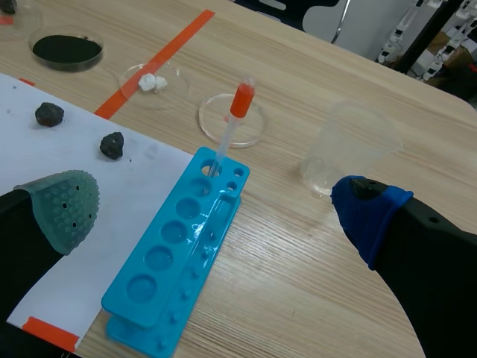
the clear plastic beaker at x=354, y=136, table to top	9cm.
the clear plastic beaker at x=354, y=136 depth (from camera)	33cm.
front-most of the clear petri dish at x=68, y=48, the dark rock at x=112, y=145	The dark rock.
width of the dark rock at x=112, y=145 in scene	2cm.
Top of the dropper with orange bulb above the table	16cm.
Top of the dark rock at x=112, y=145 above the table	2cm.
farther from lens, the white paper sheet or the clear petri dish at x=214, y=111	The clear petri dish.
